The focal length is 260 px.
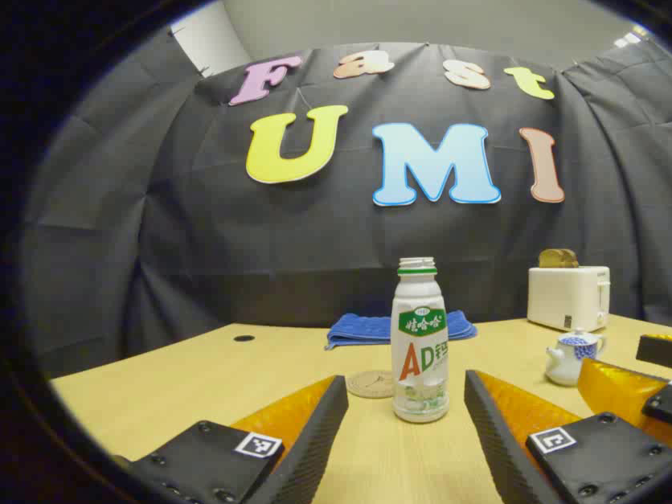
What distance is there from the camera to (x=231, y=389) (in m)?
0.341

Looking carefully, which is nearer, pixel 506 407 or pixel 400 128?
pixel 506 407

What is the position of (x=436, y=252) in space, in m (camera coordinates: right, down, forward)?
(0.279, 0.001, 0.676)

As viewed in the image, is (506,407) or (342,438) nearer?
(506,407)

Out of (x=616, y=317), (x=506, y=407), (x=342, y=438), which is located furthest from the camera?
(x=616, y=317)

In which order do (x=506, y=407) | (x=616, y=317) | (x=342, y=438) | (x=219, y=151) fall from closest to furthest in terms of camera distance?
(x=506, y=407)
(x=342, y=438)
(x=616, y=317)
(x=219, y=151)

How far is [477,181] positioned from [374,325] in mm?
570

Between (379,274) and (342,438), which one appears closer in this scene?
(342,438)

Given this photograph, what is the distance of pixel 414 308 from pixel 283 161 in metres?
0.718

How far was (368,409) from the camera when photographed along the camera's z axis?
0.907ft

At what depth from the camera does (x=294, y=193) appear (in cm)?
76.9

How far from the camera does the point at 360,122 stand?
0.750 metres

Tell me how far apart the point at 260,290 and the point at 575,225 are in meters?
1.083

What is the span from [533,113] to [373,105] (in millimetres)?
622

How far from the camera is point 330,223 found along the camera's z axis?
740 mm

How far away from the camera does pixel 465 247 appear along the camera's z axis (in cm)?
66.0

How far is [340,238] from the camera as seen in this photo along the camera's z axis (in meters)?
0.732

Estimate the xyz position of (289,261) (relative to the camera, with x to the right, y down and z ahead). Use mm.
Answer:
(-139, 31, 758)

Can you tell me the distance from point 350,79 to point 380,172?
49.3 cm

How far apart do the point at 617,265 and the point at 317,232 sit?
1.094 metres

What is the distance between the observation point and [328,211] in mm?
744

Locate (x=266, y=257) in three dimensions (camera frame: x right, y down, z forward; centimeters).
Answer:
(-21.6, 1.7, 77.4)

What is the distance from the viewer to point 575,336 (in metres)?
0.216
